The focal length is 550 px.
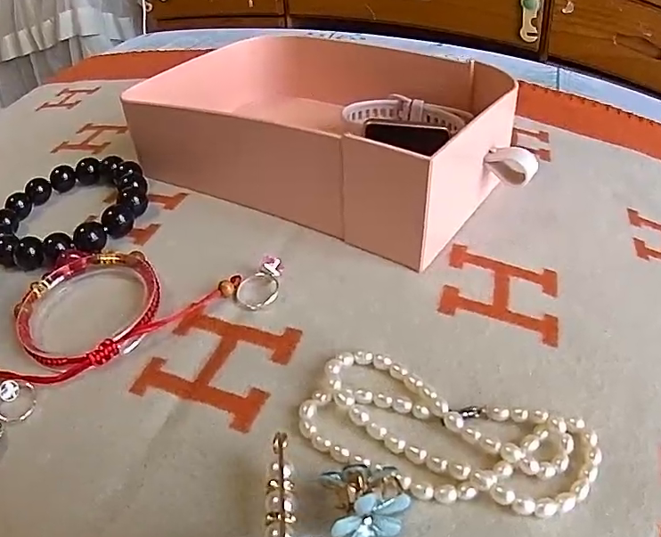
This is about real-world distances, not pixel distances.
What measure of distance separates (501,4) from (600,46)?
0.183m

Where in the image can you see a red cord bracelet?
(88,267)

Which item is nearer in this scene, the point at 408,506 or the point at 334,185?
the point at 408,506

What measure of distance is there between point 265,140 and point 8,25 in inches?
54.35

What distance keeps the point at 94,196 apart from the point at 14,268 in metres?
0.062

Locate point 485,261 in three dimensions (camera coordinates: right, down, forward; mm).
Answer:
(64, -5, 219)

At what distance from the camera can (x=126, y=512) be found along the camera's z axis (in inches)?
5.26

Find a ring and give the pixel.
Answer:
(255, 291)

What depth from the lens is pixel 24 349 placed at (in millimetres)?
186

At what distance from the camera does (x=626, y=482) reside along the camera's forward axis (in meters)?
0.139

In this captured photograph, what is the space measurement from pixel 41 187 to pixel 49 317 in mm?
106

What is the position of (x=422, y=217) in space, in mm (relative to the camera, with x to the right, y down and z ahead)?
(33, -19, 197)

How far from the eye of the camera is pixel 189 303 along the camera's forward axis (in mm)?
201

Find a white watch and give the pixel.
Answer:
(400, 116)

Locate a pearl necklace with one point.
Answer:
(453, 441)

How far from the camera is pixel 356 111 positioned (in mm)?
298

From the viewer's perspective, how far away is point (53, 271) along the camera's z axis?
209 mm

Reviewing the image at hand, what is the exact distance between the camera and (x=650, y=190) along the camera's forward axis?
280 millimetres

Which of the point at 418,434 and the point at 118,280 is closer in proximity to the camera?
the point at 418,434

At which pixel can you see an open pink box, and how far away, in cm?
(320, 156), 21.0 cm

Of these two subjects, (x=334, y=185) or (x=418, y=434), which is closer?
(x=418, y=434)

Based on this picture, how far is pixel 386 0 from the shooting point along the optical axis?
0.951m
